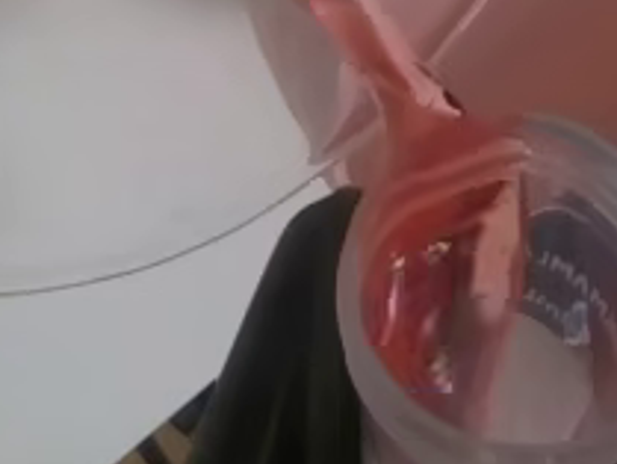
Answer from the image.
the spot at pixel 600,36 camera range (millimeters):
250
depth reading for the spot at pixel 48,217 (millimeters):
250
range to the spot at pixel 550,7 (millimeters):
252
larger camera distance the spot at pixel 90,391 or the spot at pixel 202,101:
spot at pixel 90,391
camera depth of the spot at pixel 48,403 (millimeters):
311
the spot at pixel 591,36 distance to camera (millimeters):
251
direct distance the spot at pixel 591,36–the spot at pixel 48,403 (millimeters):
199
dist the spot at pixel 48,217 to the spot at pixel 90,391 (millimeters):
92
